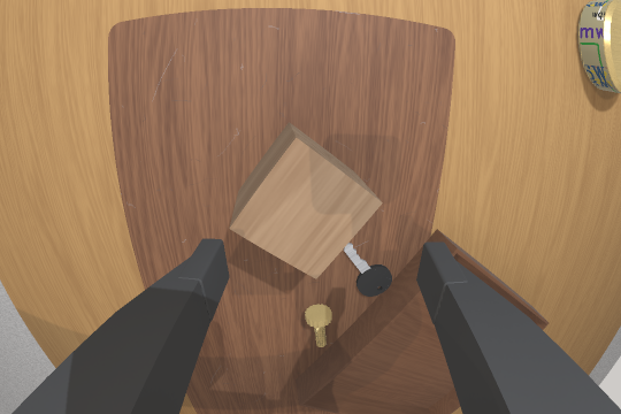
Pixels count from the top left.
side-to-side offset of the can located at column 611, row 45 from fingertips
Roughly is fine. Looks like 22 cm to the right.
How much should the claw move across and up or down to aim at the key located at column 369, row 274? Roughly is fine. Roughly 3 cm to the right and 7 cm down.
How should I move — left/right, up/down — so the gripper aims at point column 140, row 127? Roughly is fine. Approximately 11 cm to the left and 4 cm up.
